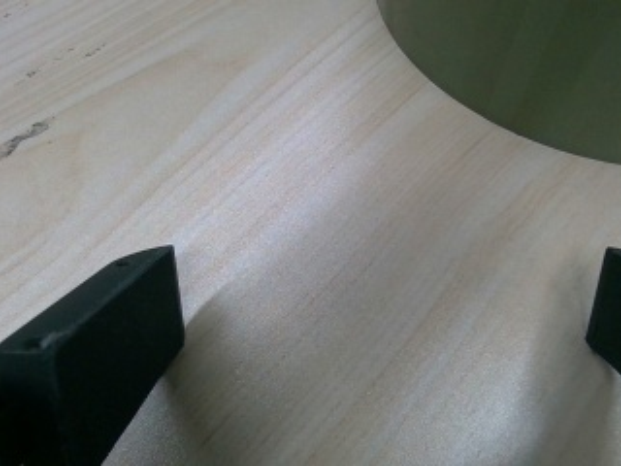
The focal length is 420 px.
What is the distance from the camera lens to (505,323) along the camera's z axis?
0.094 metres

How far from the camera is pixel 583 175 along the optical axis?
0.109m

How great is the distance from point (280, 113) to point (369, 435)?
3.54 inches

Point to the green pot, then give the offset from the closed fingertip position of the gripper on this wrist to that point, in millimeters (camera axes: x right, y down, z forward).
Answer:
(579, 66), offset (40, -44, -22)

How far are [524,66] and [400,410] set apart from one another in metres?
0.086

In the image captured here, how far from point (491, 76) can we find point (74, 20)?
0.141m

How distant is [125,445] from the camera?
0.089 m

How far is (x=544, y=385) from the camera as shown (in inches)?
3.42

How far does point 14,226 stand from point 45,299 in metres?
0.025

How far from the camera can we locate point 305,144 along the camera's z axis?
0.395ft

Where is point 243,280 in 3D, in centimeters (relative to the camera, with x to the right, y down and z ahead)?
(-1.6, 1.1, 10.3)

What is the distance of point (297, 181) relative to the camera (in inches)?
4.52

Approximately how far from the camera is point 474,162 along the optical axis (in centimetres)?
11.4

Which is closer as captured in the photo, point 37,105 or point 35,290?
point 35,290

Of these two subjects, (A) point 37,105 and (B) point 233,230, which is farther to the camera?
(A) point 37,105

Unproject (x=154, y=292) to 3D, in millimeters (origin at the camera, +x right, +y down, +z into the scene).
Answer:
(-27, 10, 76)

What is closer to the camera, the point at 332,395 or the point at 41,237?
the point at 332,395

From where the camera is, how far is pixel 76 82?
0.138 metres
